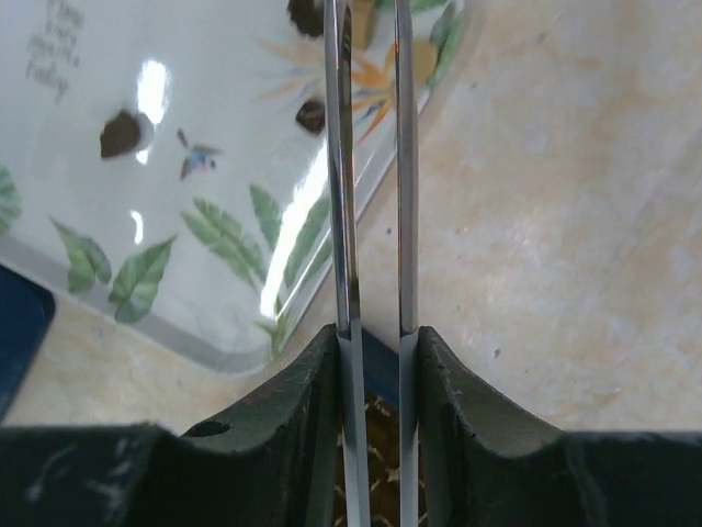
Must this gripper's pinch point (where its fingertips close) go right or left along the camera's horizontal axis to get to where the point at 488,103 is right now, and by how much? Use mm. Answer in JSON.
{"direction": "right", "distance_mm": 75}

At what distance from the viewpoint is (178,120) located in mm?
310

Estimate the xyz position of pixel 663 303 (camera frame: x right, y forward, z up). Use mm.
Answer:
(212, 303, -27)

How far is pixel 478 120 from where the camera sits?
28.8 centimetres

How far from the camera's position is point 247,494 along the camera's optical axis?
51 mm

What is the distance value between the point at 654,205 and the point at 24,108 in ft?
1.344

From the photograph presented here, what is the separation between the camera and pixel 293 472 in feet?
0.205

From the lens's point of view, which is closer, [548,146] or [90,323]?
[548,146]

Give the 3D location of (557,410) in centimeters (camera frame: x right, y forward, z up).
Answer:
(15.3, 33.7, -10.9)

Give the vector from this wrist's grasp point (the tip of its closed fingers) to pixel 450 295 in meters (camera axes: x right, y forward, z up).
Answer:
(0.059, 0.176, -0.001)

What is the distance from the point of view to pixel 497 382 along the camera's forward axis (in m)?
0.338

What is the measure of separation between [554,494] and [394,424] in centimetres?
28.7

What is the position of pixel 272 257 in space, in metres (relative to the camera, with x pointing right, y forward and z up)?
(-0.052, 0.330, 0.004)

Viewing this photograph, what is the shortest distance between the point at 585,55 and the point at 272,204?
21.3cm

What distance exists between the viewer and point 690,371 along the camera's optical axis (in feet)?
1.027

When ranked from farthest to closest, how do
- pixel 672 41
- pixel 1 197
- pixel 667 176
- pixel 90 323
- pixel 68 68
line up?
pixel 90 323 > pixel 1 197 > pixel 68 68 > pixel 667 176 > pixel 672 41

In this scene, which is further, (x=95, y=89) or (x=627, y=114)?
(x=95, y=89)

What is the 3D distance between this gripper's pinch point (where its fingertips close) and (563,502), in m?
0.114

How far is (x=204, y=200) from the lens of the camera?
1.064ft

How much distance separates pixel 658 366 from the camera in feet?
1.035

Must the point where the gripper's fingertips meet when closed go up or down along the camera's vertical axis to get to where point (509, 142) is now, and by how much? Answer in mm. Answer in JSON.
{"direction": "up", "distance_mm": 97}

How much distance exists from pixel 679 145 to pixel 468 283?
156 millimetres

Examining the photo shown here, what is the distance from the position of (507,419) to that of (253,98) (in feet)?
0.893

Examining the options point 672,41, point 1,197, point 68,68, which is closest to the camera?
point 672,41

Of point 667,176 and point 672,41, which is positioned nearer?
point 672,41

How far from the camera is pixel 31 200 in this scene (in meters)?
0.343

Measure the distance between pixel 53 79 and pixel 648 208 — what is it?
0.387 m
